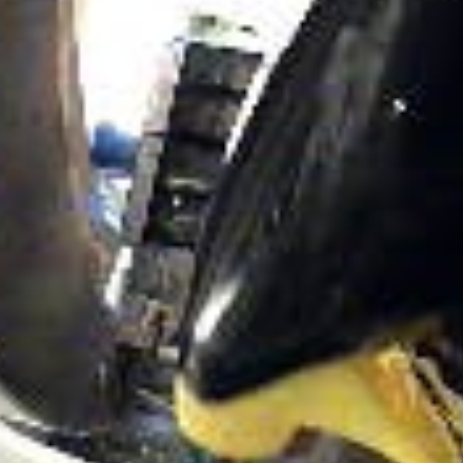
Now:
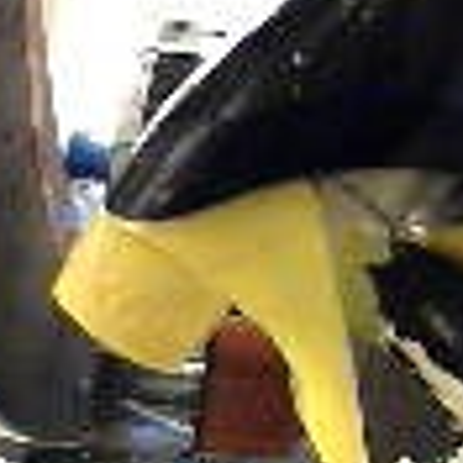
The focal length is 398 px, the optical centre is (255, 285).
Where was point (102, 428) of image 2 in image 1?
[118, 417]
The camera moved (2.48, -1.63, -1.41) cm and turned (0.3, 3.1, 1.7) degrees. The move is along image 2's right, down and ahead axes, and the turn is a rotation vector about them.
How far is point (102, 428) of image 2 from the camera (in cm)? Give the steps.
Match in image 1: (118, 417)
Lens distortion: too large to triangulate
Depth by eye ≈ 521.1 cm
